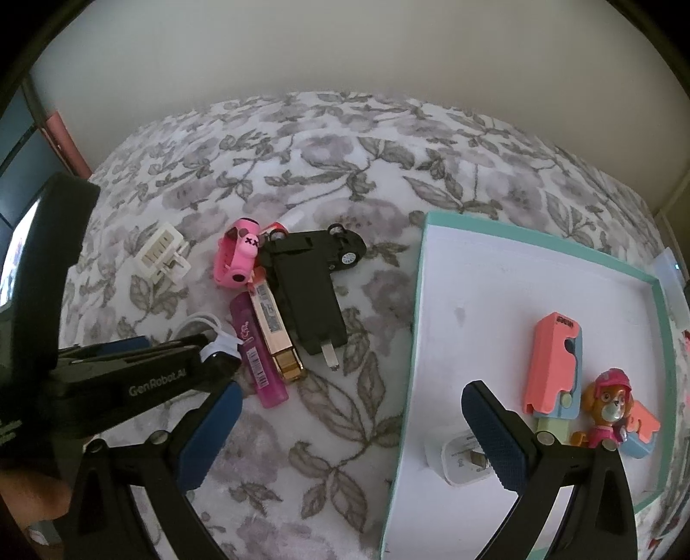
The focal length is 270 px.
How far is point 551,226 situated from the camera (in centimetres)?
20.0

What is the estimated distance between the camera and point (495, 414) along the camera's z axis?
0.254ft

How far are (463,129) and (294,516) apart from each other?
1.429ft

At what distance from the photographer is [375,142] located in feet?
0.78

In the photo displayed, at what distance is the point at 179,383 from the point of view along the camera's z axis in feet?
0.33

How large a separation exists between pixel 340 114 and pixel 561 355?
371mm

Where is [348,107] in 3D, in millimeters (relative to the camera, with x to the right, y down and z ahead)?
(-1, -286, 309)

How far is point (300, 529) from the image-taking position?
0.393ft

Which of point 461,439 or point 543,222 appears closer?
point 461,439

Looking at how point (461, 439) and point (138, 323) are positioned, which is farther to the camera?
point (138, 323)

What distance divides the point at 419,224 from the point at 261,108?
1.176 ft

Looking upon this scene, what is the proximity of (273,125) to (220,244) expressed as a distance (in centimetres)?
23.2

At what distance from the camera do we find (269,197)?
9.17 inches

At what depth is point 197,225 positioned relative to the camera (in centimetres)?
22.8

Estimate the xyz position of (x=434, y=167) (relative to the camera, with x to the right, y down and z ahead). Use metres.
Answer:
(0.085, -0.136, 0.230)

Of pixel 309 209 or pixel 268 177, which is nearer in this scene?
pixel 309 209

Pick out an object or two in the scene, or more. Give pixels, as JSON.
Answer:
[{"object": "tray", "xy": [418, 346]}]

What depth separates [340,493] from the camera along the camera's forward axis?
13.1 centimetres
